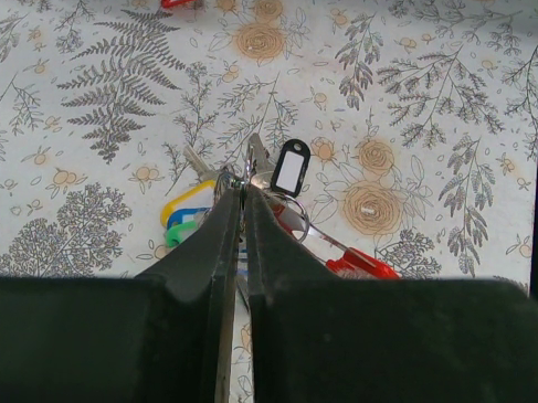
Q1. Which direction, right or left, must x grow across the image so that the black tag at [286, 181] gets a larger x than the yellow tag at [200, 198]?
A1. right

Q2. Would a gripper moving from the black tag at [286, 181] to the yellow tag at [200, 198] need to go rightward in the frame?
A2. no

